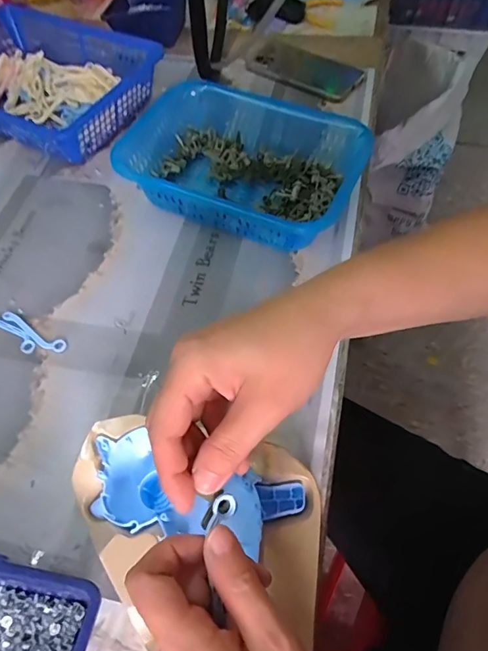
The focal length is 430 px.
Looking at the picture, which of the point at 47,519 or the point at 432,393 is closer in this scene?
the point at 47,519

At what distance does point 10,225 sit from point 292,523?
1.497 feet

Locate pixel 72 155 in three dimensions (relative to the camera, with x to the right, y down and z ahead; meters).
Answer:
(-0.212, -0.206, 0.558)

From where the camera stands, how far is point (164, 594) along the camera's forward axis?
0.606 feet

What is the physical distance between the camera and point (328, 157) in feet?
1.727

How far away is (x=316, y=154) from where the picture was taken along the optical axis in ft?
1.751

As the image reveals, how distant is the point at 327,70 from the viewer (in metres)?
0.674

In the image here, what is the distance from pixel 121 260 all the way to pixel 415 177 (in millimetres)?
808

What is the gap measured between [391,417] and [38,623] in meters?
0.984

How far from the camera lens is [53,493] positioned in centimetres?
34.7

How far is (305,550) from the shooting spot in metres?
0.286

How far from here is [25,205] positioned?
0.532 meters

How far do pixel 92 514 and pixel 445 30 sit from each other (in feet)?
4.627

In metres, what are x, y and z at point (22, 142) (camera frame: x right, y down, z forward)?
(-0.286, -0.233, 0.587)

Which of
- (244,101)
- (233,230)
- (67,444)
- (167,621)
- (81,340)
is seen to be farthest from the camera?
(244,101)

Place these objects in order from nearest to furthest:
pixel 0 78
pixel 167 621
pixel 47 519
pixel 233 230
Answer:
pixel 167 621, pixel 47 519, pixel 233 230, pixel 0 78

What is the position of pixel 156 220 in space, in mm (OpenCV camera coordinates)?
(-102, -118, 514)

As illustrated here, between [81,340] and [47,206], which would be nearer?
[81,340]

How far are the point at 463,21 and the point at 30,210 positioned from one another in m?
1.227

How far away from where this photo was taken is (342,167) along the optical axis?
1.719ft

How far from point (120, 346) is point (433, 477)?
393mm

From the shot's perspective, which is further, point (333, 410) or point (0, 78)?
point (0, 78)

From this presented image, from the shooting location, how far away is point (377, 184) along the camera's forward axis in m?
1.056
